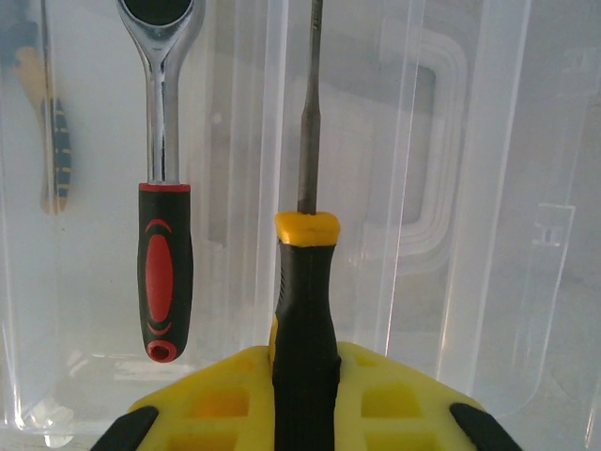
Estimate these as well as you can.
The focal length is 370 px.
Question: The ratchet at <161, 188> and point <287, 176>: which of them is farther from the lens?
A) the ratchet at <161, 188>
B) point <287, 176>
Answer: B

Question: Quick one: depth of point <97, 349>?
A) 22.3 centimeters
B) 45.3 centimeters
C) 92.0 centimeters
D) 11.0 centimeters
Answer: A

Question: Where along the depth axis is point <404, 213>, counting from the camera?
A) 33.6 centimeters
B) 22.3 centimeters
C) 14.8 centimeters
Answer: B

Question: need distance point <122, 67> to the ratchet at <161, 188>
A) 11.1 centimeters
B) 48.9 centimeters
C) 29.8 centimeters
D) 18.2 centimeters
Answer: A

